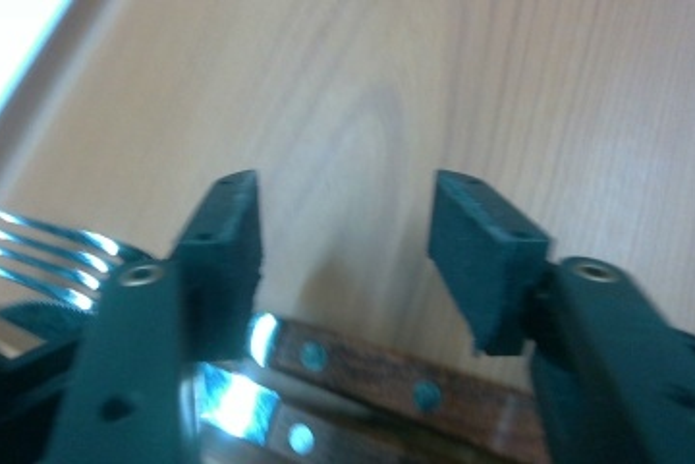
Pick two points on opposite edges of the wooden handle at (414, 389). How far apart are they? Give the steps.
True size ≈ 1.2 cm
Opposite edges: (406, 416), (424, 363)
Apparent size = sqrt((424 - 406)^2 + (416 - 363)^2) = 56 px
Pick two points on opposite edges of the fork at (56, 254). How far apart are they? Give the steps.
True size ≈ 2.2 cm
Opposite edges: (43, 294), (65, 229)
Apparent size = sqrt((65 - 43)^2 + (294 - 229)^2) = 69 px
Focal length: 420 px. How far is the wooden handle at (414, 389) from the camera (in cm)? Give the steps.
Distance from the camera = focal length * true size / apparent size = 420 * 1.2 / 56 = 9.0 cm
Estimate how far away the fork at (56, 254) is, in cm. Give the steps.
Distance from the camera = focal length * true size / apparent size = 420 * 2.2 / 69 = 13.4 cm
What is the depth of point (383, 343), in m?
0.108
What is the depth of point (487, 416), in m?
0.086
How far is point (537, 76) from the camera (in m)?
0.123
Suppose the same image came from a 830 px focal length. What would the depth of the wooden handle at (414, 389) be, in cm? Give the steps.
Distance from the camera = focal length * true size / apparent size = 830 * 1.2 / 56 = 17.8 cm
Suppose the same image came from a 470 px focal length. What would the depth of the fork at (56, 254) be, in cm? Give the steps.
Distance from the camera = focal length * true size / apparent size = 470 * 2.2 / 69 = 15.0 cm
